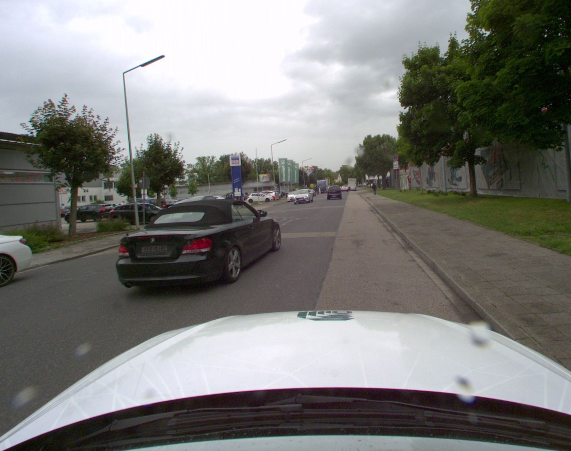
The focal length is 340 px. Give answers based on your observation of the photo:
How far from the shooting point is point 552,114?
859 cm

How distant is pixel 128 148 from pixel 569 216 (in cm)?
1888

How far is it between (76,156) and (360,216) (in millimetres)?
13875

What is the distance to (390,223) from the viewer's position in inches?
484

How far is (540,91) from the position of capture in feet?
27.1

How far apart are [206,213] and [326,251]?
326cm

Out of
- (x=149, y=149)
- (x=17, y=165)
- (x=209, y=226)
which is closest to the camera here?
(x=209, y=226)

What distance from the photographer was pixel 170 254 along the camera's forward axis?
4817 mm

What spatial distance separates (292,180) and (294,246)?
51.7 metres

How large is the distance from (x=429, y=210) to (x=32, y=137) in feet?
59.3

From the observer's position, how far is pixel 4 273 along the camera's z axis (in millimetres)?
7949

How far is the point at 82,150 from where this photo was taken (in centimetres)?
1681

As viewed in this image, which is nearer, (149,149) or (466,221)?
(466,221)

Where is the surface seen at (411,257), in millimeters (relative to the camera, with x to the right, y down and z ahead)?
(2734, 658, 7081)

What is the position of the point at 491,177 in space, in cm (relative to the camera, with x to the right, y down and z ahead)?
(1296, -295, 1959)

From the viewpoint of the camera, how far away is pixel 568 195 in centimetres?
1137

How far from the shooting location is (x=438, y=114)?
1560 centimetres

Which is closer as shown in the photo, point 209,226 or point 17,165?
point 209,226

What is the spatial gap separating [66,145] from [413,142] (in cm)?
1748

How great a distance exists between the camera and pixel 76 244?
15215 millimetres

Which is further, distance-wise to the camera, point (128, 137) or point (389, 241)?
point (128, 137)

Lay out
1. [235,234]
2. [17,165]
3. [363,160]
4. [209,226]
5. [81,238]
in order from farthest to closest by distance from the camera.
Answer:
[363,160] > [17,165] > [81,238] > [235,234] > [209,226]

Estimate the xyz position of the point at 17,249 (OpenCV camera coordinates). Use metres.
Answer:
(-5.78, 0.44, 8.19)
